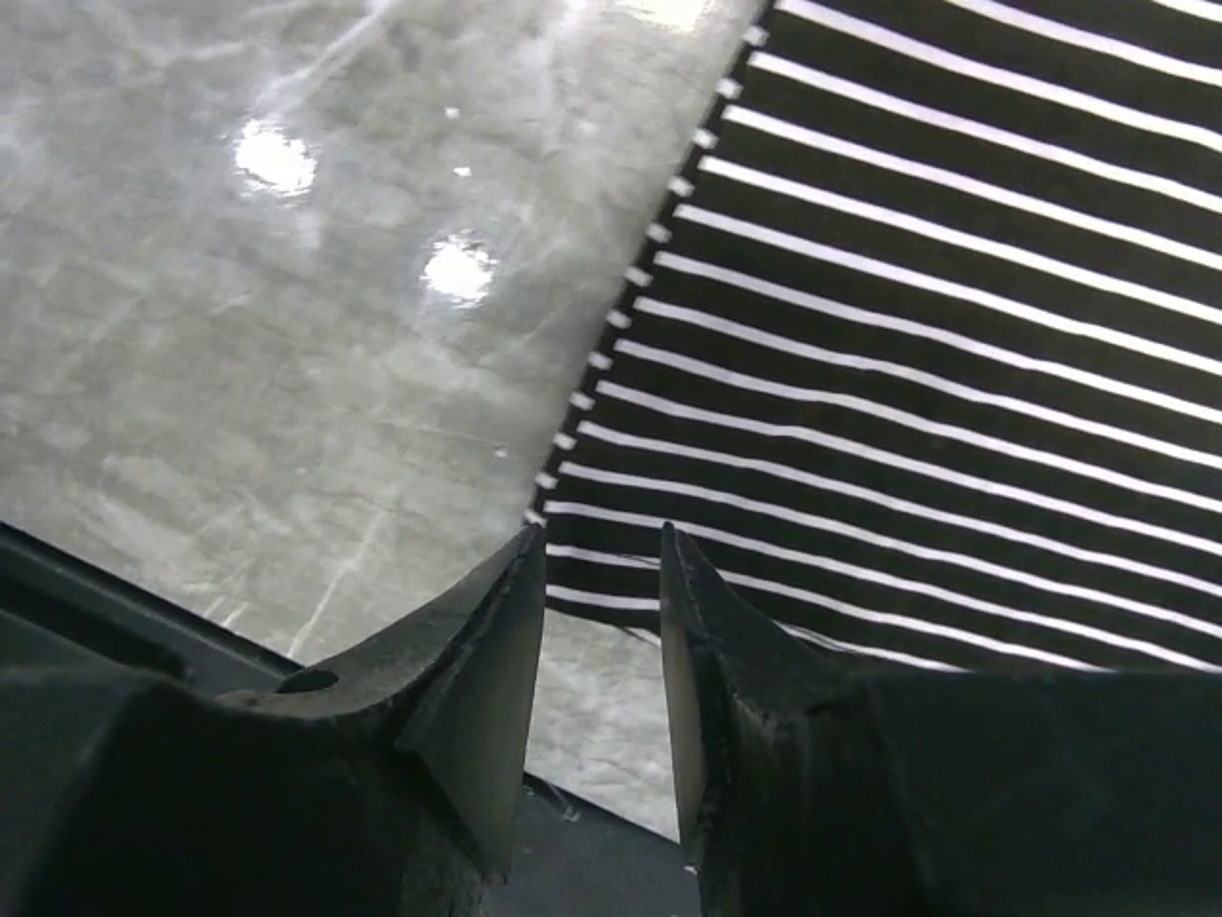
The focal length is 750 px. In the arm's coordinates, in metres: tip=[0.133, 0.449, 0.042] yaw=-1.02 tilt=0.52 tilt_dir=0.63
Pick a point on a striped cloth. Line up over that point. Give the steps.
Striped cloth: at (905, 362)
Spot straight below the gripper: (610, 494)
Offset right in the picture ≈ 0.064 m
Offset up in the picture ≈ 0.031 m
Picture right, in the arm's axes = (cos(yaw), sin(yaw)) = (cos(-1.02), sin(-1.02)) = (0.523, -0.852)
Picture up, in the arm's axes = (-sin(yaw), cos(yaw)) = (0.852, 0.523)
Move = offset right × picture right + offset up × picture up = 0.064 × (0.523, -0.852) + 0.031 × (0.852, 0.523) = (0.060, -0.038) m
Target = tip + move = (0.133, 0.449) + (0.060, -0.038) = (0.193, 0.411) m
Distance to move = √(0.060² + (-0.038)²) = 0.071 m
Already lined up (within 0.02 m)? 0.071 ≥ 0.02, so no
